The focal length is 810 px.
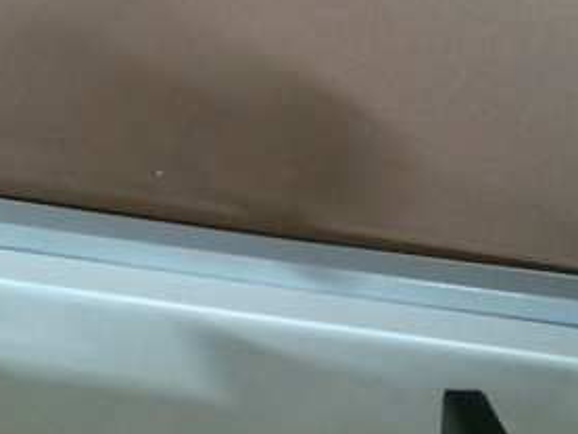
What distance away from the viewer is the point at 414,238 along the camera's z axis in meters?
0.219

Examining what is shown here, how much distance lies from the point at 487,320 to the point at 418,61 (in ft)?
0.219

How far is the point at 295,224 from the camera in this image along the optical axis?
0.716 feet

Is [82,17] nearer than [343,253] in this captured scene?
Yes

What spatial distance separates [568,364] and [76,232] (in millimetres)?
124

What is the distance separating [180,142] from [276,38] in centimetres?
3.8

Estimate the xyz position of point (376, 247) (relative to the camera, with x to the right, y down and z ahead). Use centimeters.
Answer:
(2.3, 0.8, 22.1)

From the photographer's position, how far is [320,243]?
221 mm

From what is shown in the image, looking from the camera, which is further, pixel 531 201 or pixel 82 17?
pixel 531 201

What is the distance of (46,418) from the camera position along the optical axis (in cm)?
21.6

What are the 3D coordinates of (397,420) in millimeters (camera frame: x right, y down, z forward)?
(27, 50, 209)

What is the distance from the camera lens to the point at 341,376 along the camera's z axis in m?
0.203

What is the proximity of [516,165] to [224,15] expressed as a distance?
8.1 cm

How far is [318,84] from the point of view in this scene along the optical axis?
0.637 ft

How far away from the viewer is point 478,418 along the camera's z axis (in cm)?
14.1

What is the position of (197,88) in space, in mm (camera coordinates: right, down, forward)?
(-23, -32, 197)

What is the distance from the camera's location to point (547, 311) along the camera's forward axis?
20.7 centimetres

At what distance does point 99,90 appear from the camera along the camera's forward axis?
0.199 meters

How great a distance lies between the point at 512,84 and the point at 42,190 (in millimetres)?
125

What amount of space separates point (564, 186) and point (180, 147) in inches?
3.84
